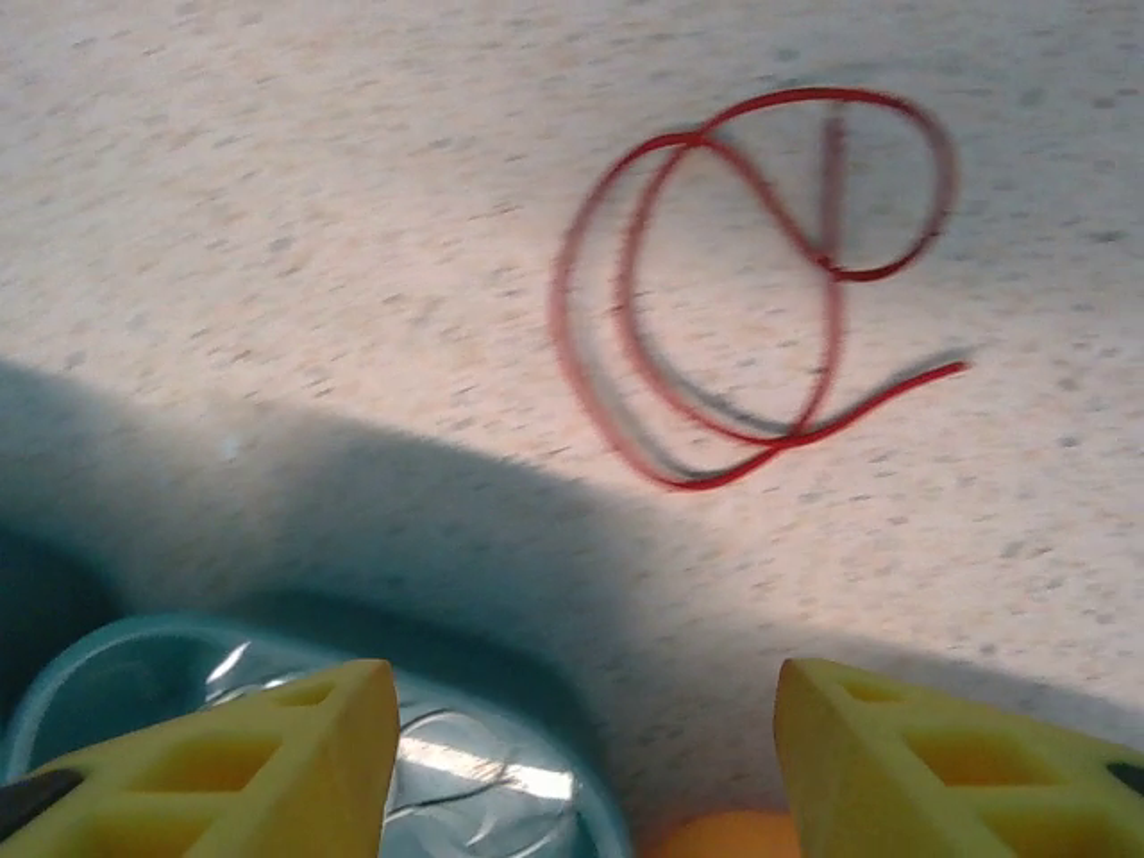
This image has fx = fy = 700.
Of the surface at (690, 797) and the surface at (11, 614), the surface at (11, 614) is higher.
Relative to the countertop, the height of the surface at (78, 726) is 0.051m.
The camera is 0.222m above the countertop.
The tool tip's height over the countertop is 0.132m.
